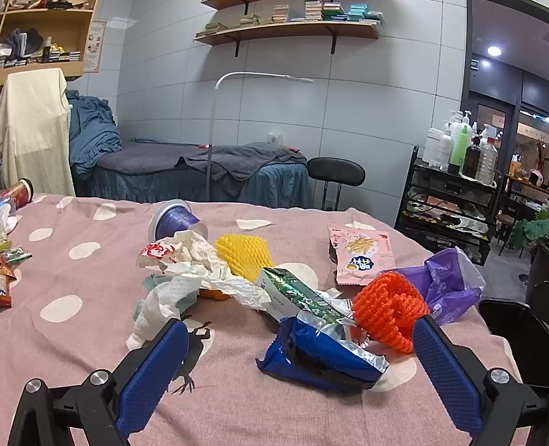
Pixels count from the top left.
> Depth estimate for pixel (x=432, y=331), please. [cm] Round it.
around 9 centimetres
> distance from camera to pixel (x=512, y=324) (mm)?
around 396 millimetres
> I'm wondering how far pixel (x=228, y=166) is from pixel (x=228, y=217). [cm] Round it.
around 56 centimetres
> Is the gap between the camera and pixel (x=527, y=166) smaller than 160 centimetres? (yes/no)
no
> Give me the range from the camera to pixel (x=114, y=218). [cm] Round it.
around 59 centimetres
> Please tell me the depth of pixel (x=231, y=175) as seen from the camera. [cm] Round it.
around 106 centimetres
